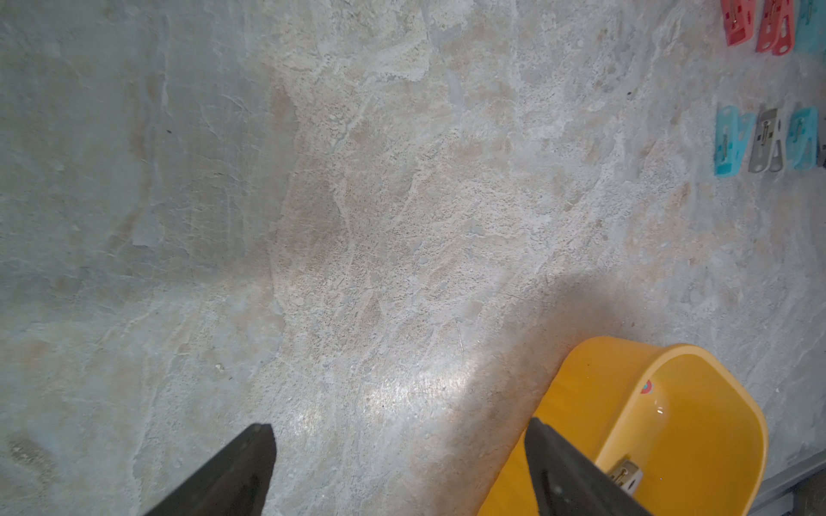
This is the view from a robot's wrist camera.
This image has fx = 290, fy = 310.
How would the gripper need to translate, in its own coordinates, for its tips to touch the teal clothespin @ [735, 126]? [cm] The fingertips need to go 31 centimeters right, 8 centimeters up and 24 centimeters forward.
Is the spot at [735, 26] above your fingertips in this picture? Yes.
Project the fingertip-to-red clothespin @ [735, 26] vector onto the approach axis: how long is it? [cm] 26 centimeters more.
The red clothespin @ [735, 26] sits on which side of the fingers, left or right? The red clothespin @ [735, 26]? right.
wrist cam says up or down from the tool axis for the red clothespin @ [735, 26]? That's a move up.
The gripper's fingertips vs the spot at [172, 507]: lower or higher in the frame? The gripper's fingertips are higher in the frame.
